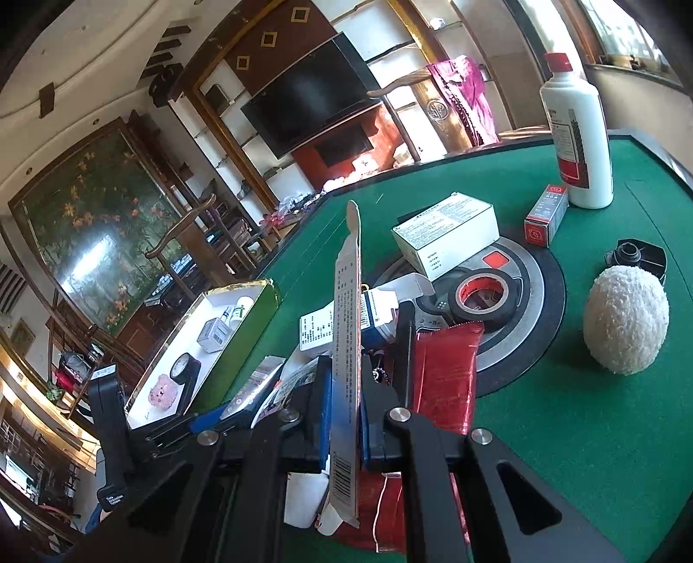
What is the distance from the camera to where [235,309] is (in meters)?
0.394

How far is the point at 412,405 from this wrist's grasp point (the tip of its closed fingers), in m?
0.058

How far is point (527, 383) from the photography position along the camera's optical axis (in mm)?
143

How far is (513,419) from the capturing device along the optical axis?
0.433 ft

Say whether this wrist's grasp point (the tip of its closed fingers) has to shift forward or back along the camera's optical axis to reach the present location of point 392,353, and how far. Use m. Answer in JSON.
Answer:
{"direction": "forward", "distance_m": 0.067}

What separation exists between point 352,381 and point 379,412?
1.7 centimetres

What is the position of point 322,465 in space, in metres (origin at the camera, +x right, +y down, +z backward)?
(-0.006, 0.049, -0.065)

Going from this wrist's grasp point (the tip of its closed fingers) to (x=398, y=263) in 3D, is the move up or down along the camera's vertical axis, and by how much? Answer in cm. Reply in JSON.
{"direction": "up", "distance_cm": 7.3}

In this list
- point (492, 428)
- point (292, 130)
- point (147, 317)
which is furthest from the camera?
point (147, 317)

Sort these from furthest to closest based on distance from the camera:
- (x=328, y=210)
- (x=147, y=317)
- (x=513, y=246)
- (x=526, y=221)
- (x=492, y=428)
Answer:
(x=147, y=317)
(x=328, y=210)
(x=513, y=246)
(x=526, y=221)
(x=492, y=428)

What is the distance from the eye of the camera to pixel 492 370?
0.166 meters

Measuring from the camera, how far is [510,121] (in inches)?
51.79

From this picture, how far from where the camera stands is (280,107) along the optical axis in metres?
1.902

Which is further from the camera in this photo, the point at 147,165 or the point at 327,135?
the point at 147,165

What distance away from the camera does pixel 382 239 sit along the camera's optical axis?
0.393 metres

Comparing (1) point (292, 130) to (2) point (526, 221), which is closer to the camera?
(2) point (526, 221)

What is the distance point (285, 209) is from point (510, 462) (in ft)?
9.355

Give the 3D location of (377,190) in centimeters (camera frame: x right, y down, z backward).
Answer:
(7.9, -23.9, -58.2)

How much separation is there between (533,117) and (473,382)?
2.068m

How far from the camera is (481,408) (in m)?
0.151

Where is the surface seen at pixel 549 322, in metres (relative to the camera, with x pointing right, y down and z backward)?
(0.160, 0.022, -0.161)

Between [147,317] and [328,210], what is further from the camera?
[147,317]

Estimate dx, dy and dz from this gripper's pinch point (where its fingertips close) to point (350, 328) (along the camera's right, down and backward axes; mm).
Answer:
(2, -23, 24)

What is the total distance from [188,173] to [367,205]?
11.518 feet

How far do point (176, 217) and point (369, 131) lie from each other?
251.1 cm

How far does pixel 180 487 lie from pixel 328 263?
1.300 ft

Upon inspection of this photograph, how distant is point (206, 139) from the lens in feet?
7.953
